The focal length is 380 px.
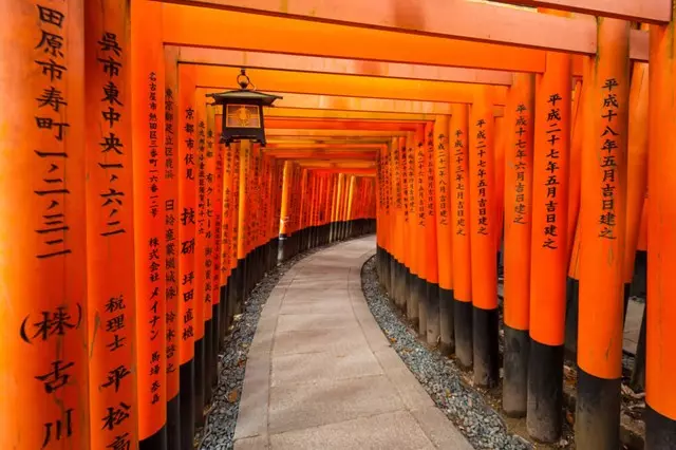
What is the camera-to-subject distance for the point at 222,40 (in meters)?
3.16

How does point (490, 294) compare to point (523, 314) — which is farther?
point (490, 294)

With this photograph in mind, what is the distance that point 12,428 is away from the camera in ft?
4.72

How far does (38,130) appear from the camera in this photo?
4.85 ft

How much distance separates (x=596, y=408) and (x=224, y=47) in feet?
15.2

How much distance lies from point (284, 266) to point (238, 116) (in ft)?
40.9

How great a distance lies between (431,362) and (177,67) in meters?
6.01

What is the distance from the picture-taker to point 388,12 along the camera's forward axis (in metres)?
2.64

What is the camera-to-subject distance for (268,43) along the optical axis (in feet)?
10.6

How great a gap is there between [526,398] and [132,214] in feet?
16.2

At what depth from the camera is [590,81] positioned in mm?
3469

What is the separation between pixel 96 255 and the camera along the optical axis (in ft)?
6.93

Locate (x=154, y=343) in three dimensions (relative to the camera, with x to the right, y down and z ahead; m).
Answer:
(-1.49, 0.97, 3.10)

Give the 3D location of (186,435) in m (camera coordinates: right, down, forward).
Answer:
(-1.65, 2.29, 4.15)

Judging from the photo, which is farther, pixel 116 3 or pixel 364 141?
pixel 364 141

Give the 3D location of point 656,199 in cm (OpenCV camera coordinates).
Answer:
(238, -19, 285)

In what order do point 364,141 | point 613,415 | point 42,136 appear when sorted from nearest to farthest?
point 42,136, point 613,415, point 364,141

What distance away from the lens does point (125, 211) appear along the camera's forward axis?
2225 mm

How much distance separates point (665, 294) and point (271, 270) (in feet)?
44.2

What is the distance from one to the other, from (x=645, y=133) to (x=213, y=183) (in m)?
6.02

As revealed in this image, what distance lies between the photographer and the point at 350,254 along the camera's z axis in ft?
64.3

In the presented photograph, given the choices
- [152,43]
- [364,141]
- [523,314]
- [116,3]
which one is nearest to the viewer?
[116,3]

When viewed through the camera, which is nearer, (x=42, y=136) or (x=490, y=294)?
(x=42, y=136)
